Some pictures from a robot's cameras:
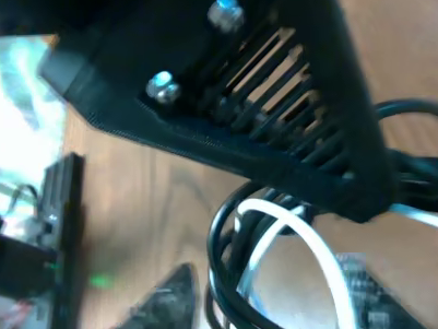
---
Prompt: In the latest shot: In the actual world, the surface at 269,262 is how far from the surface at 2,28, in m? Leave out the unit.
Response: 0.292

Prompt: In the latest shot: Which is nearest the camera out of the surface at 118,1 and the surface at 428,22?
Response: surface at 118,1

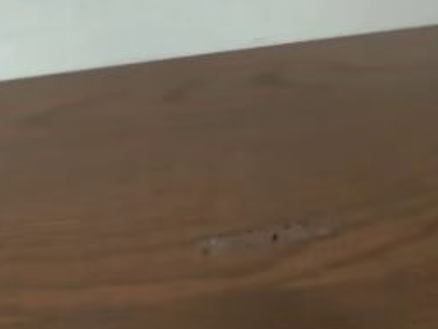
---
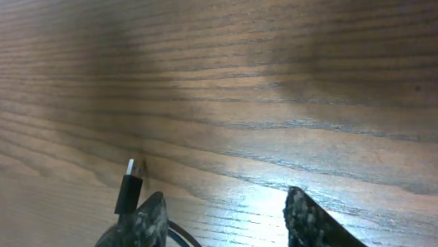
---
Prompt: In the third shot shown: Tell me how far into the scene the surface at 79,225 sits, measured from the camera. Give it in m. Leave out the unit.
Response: 0.246

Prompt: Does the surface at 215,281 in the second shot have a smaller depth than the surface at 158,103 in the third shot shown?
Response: No.

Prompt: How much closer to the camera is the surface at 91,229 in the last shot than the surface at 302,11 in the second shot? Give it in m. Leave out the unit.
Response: 0.361

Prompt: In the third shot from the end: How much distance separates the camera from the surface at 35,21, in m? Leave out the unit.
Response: 0.070

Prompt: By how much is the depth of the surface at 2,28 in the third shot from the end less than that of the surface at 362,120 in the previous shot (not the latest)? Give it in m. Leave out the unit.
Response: 0.397

